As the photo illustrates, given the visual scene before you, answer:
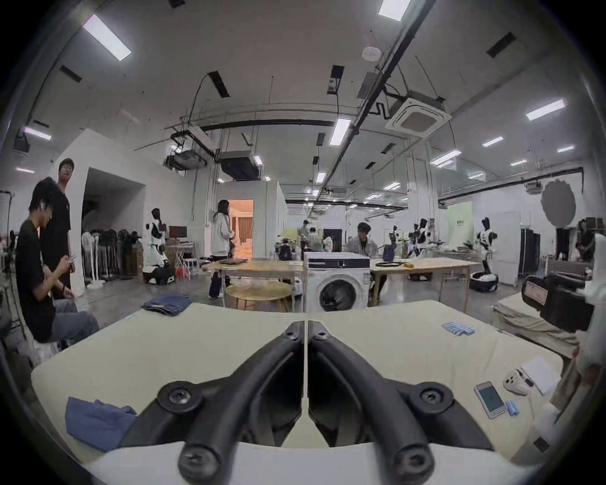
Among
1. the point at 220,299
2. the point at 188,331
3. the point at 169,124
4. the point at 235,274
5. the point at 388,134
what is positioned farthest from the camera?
the point at 388,134

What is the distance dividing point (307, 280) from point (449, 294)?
3123mm

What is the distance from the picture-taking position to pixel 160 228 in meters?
2.92

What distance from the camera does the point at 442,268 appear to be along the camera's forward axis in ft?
5.33

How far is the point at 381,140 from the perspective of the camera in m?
6.60

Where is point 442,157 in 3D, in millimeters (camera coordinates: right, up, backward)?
(4068, 2500, -3845)

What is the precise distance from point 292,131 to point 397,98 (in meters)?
5.19

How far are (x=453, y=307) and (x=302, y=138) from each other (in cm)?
781.9

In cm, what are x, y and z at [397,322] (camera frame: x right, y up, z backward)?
(52.6, -44.7, -85.8)

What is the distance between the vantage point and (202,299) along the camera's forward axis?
2497 mm

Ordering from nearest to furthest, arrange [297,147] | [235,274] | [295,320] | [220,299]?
[295,320] < [235,274] < [220,299] < [297,147]

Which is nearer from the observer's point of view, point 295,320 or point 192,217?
point 295,320

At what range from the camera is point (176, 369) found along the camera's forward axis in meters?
0.41

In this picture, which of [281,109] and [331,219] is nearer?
[281,109]

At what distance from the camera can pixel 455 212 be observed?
159.90 inches

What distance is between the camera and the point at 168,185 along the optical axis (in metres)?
4.35

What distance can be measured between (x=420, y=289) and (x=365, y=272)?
2.64 meters

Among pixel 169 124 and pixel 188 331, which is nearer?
pixel 188 331

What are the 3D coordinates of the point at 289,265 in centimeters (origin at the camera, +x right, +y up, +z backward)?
(-14.3, -22.9, -186.1)

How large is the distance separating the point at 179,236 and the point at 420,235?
6762 millimetres

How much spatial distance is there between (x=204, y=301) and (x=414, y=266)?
9.514 feet

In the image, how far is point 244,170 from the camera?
5.54m

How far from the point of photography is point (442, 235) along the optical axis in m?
5.75
